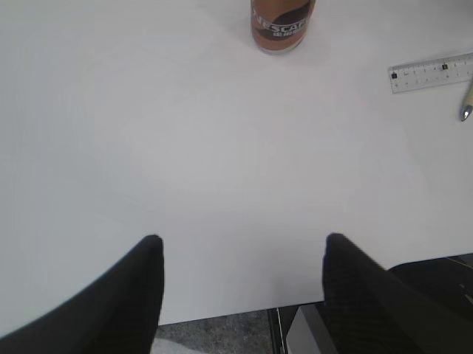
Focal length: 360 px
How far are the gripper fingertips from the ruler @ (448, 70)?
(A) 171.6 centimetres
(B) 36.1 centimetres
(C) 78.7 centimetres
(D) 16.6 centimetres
B
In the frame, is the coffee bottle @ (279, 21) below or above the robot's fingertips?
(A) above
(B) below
A
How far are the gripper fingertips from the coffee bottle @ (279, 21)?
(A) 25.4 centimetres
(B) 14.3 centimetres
A
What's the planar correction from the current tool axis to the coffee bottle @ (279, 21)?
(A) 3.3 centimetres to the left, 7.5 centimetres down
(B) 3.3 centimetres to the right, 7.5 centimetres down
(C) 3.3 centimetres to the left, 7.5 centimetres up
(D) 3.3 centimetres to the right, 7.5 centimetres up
D
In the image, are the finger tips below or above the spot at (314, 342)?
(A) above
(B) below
A
